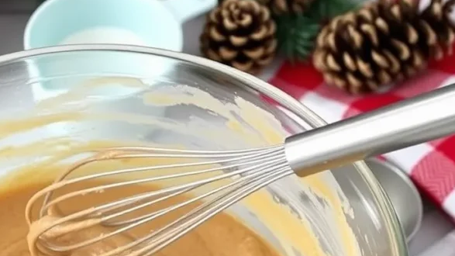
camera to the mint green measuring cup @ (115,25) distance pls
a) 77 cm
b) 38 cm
a
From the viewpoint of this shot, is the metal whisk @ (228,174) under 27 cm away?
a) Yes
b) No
b
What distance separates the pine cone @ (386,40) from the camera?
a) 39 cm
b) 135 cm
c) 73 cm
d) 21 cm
c
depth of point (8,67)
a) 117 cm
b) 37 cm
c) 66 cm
c
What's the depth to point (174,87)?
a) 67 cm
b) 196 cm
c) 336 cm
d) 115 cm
a
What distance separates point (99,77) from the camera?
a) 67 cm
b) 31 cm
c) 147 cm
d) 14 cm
a
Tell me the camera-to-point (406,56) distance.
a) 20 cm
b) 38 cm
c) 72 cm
c
